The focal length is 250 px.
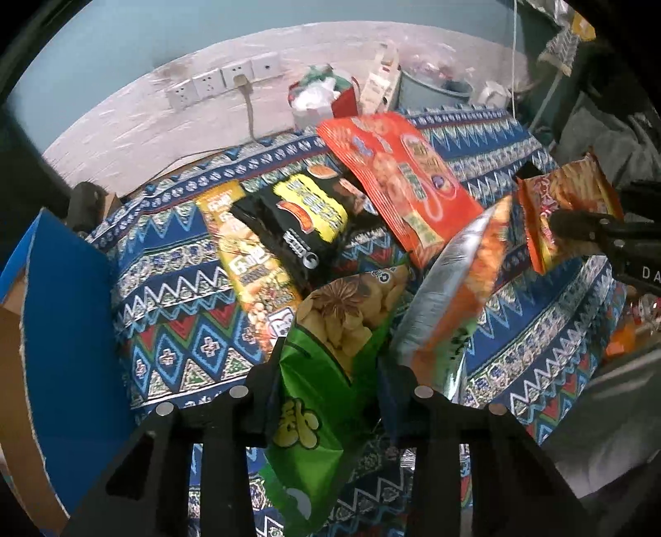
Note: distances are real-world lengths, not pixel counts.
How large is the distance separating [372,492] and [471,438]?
124mm

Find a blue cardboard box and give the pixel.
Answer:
(62, 330)

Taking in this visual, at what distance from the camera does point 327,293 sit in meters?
0.113

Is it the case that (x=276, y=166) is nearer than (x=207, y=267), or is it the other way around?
(x=207, y=267)

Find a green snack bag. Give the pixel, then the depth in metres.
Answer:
(326, 359), 0.098 metres

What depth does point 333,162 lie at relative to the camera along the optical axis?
0.244 meters

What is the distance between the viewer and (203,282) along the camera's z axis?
0.193 meters

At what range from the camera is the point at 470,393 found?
163 millimetres

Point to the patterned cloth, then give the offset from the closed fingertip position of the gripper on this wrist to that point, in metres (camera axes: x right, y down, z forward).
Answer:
(173, 313), offset (-0.125, -0.007, 0.045)

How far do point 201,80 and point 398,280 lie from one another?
759 mm

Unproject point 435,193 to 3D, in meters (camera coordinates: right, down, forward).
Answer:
(0.087, -0.070, 0.186)

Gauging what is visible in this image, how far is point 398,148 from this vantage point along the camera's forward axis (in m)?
0.186

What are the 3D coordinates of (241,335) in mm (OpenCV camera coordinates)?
(-67, 43, 181)

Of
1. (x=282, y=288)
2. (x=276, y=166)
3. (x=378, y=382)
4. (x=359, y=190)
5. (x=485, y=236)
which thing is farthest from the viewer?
(x=276, y=166)

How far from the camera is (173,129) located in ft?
1.862

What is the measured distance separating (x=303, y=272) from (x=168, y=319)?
0.388ft

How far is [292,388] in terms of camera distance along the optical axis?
92 mm

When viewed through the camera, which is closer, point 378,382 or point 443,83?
point 378,382

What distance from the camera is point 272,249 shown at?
7.00 inches

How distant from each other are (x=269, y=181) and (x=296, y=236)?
0.105 meters

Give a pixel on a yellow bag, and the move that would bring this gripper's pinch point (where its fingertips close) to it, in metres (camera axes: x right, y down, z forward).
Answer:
(247,256), offset (-0.059, -0.051, 0.046)

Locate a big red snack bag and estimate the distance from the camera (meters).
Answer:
(396, 181), 0.181 meters
